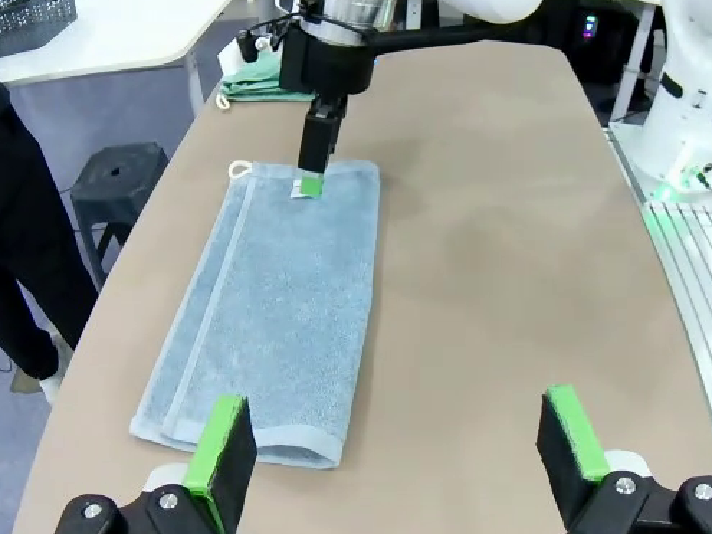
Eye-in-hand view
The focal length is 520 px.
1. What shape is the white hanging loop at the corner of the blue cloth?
A small rounded loop
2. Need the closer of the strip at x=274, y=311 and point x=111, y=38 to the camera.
The strip at x=274, y=311
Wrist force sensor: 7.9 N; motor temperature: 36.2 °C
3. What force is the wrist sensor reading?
The wrist force sensor reads 7.9 N.
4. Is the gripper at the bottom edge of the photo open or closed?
The gripper is open, with its two fingers spread wide apart.
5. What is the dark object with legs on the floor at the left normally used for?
Sitting on
